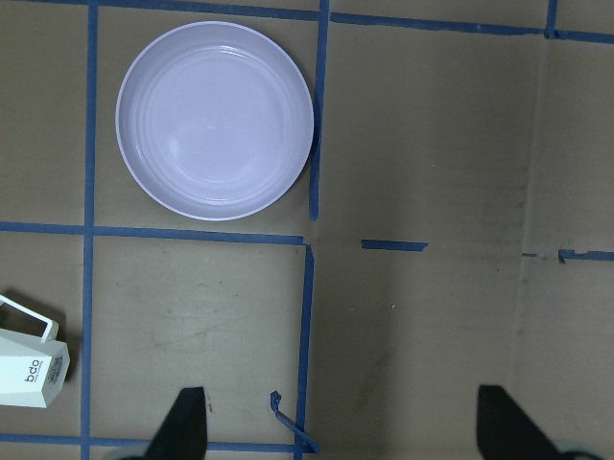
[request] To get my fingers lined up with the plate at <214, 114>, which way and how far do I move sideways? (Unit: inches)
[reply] About 4.4 inches left.
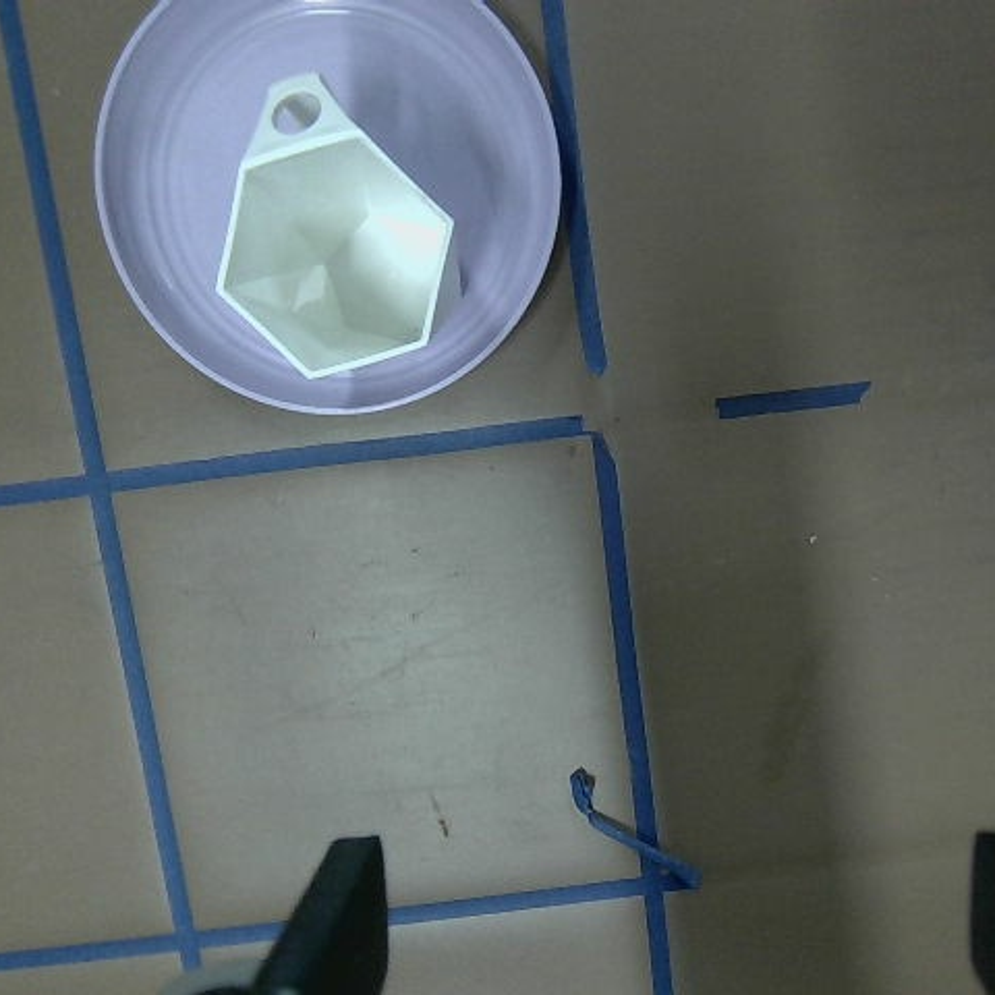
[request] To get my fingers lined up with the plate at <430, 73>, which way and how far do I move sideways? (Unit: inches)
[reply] About 3.6 inches left.
